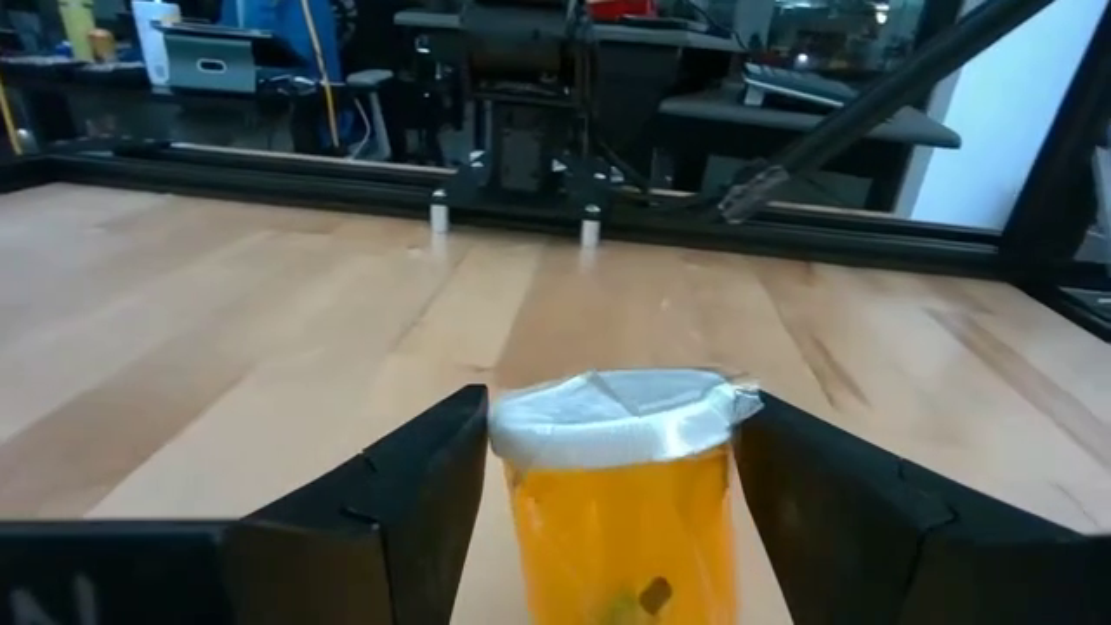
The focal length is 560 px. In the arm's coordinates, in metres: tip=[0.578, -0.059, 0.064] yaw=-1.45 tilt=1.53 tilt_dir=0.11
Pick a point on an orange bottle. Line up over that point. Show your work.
Orange bottle: at (620, 519)
Spot straight below the gripper: (612, 416)
Gap right in the picture ≈ 0.001 m
Gap up in the picture ≈ -0.020 m
Picture right, in the arm's axes = (cos(yaw), sin(yaw)) = (cos(-1.45), sin(-1.45)) = (0.121, -0.993)
Picture up, in the arm's axes = (-sin(yaw), cos(yaw)) = (0.993, 0.121)
Move = gap right * picture right + gap up * picture up = 0.001 * (0.121, -0.993) + (-0.020) * (0.993, 0.121) = (-0.020, -0.003) m
Goal = tip + move = (0.578, -0.059) + (-0.020, -0.003) = (0.558, -0.062) m
Length of the move = sqrt((-0.020)^2 + (-0.003)^2) = 0.02022 m
Lined up before moving (within 0.02 m)? 0.02022 >= 0.02, so no
